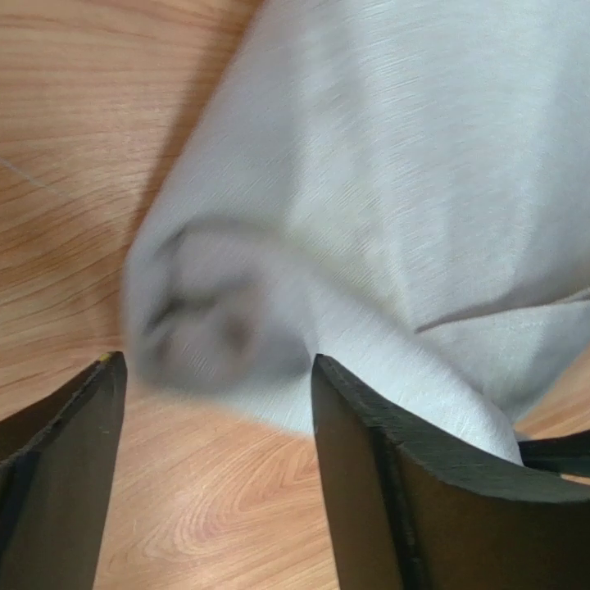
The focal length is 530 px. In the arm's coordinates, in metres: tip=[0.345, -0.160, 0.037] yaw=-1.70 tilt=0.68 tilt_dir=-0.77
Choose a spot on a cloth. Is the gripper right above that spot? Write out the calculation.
Cloth: pixel (390, 228)
Spot straight below the gripper: (184, 334)
Error right in the image ≈ 0.083 m
Error up in the image ≈ 0.028 m
Image right, in the arm's axes = (cos(yaw), sin(yaw)) = (cos(-1.70), sin(-1.70)) = (-0.129, -0.992)
Image up, in the arm's axes = (-sin(yaw), cos(yaw)) = (0.992, -0.129)
Move = error right · image right + error up · image up = 0.083 · (-0.129, -0.992) + 0.028 · (0.992, -0.129) = (0.017, -0.086) m
Goal = tip + move = (0.345, -0.160) + (0.017, -0.086) = (0.362, -0.246) m
Length of the move = √(0.017² + (-0.086)²) = 0.088 m
Lined up (within 0.02 m)? 0.088 ≥ 0.02, so no
